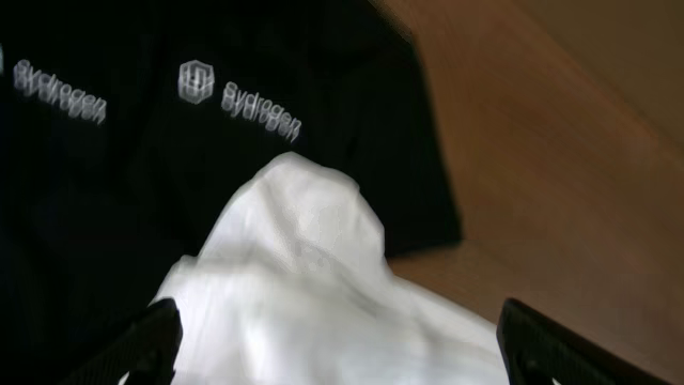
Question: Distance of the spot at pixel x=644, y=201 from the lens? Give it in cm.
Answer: Approx. 36 centimeters.

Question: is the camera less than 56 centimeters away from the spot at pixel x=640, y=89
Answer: Yes.

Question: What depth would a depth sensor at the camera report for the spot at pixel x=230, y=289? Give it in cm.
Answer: Approx. 22 centimeters.

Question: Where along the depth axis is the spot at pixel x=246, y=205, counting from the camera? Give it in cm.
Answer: Approx. 23 centimeters.

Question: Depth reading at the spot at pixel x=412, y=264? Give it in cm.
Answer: Approx. 27 centimeters.

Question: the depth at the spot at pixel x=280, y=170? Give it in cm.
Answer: Approx. 24 centimeters.

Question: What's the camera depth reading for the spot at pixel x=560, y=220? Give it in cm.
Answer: Approx. 32 centimeters.

